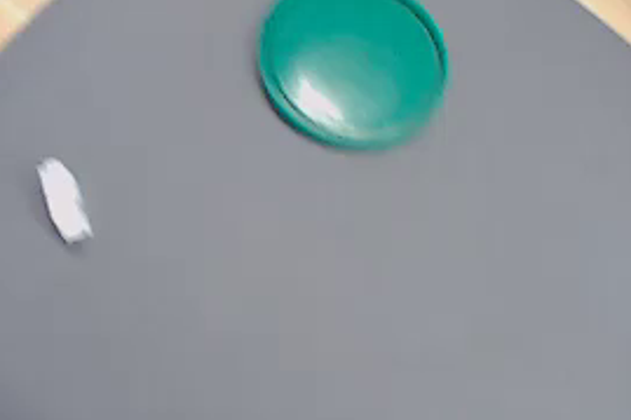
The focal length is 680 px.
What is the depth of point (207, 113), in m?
0.287
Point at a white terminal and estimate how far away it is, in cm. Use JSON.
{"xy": [64, 202], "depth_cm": 24.9}
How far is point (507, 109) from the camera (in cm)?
28.9
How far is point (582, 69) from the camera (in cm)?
30.0
